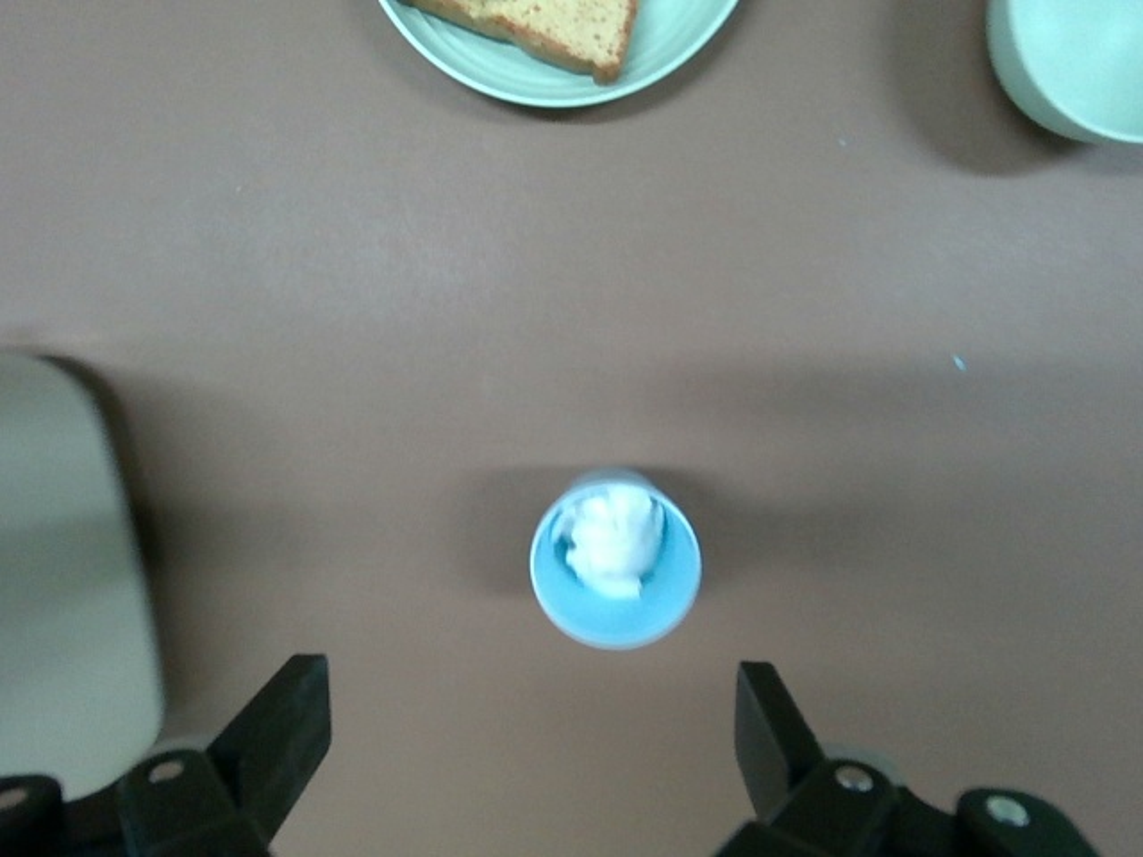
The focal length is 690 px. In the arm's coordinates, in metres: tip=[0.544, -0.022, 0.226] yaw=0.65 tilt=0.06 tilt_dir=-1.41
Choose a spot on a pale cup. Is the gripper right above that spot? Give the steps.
Pale cup: at (617, 559)
Spot straight below the gripper: (566, 508)
Error right in the picture ≈ 0.024 m
Error up in the picture ≈ -0.027 m
Picture right, in the arm's axes = (cos(yaw), sin(yaw)) = (cos(0.65), sin(0.65)) = (0.796, 0.605)
Picture up, in the arm's axes = (-sin(yaw), cos(yaw)) = (-0.605, 0.796)
Move = error right · picture right + error up · picture up = 0.024 · (0.796, 0.605) + (-0.027) · (-0.605, 0.796) = (0.035, -0.007) m
Target = tip + move = (0.544, -0.022) + (0.035, -0.007) = (0.579, -0.029) m
Length of the move = √(0.035² + (-0.007)²) = 0.036 m
Lined up (within 0.02 m)? 0.036 ≥ 0.02, so no
